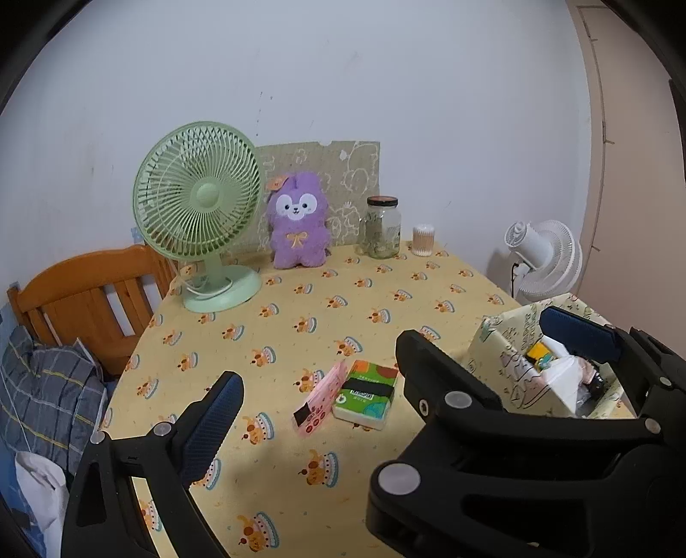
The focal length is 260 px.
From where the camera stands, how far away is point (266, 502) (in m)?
0.175

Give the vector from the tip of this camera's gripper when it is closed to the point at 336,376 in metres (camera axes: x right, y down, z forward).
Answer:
(-0.010, 0.045, 0.141)

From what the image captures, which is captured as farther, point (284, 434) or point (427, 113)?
point (427, 113)

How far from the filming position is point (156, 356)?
33.0cm

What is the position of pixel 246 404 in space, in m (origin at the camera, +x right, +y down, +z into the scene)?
(-0.114, 0.121, 0.272)

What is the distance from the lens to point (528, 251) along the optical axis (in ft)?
2.101

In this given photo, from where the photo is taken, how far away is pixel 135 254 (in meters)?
0.523

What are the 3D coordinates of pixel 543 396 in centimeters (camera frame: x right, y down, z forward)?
(15.5, 7.6, 15.4)

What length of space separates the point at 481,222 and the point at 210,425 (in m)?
0.896

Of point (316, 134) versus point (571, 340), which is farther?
point (316, 134)

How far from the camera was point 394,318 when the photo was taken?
41.2cm

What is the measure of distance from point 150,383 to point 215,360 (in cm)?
10.8

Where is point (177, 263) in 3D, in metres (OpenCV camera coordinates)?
(-0.450, -0.097, 0.596)

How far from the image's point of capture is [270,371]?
320mm

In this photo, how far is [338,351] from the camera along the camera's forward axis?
35.0cm

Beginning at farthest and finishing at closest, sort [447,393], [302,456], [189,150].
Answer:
[189,150]
[302,456]
[447,393]

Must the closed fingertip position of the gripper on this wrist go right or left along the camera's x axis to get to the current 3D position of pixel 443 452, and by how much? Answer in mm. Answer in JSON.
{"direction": "right", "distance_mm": 22}

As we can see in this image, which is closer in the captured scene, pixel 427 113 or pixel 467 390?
pixel 467 390

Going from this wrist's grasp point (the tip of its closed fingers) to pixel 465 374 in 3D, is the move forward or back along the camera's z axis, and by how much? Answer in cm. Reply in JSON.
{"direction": "back", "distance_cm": 6.0}

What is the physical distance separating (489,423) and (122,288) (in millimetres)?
846

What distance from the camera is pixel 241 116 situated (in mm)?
471

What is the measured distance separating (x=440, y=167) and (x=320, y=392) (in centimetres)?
67.7

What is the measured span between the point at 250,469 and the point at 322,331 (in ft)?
0.745

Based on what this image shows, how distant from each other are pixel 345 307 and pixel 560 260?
68.1cm

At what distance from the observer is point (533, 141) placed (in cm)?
63.9

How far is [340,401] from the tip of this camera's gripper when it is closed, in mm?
137

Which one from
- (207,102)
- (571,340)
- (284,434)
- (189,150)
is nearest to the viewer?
(571,340)
